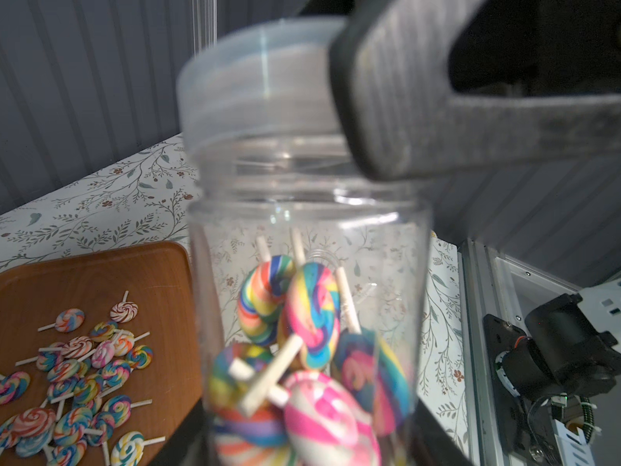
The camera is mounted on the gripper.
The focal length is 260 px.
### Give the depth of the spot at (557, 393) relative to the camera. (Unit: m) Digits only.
0.33

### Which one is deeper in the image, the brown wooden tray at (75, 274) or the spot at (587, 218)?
spot at (587, 218)

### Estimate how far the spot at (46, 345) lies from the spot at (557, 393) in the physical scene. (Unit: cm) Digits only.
60

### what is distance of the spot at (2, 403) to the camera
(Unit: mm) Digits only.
237

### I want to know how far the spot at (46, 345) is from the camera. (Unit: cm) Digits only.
28

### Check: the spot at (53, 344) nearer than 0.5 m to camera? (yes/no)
Yes.

